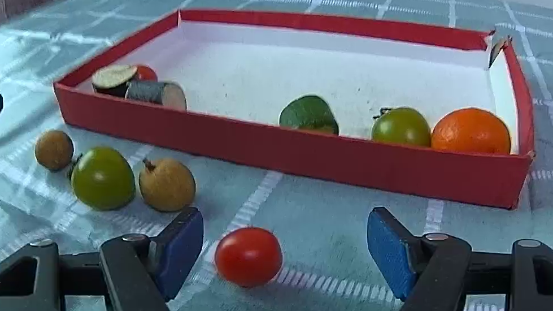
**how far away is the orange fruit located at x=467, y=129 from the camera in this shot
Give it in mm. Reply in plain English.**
Relative to the camera, the orange fruit located at x=467, y=129 sits at a depth of 204 mm.

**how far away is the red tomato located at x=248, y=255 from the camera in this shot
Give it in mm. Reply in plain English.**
Relative to the camera, the red tomato located at x=248, y=255 sits at a depth of 162 mm.

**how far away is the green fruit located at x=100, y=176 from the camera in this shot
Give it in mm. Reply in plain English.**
Relative to the camera, the green fruit located at x=100, y=176 sits at a depth of 202 mm.

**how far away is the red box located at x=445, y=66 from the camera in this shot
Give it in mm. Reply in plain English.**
Relative to the camera, the red box located at x=445, y=66 sits at a depth of 352 mm.

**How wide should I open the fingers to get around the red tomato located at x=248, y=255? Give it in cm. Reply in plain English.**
A gripper closing on the red tomato located at x=248, y=255 needs an opening of about 2.7 cm.

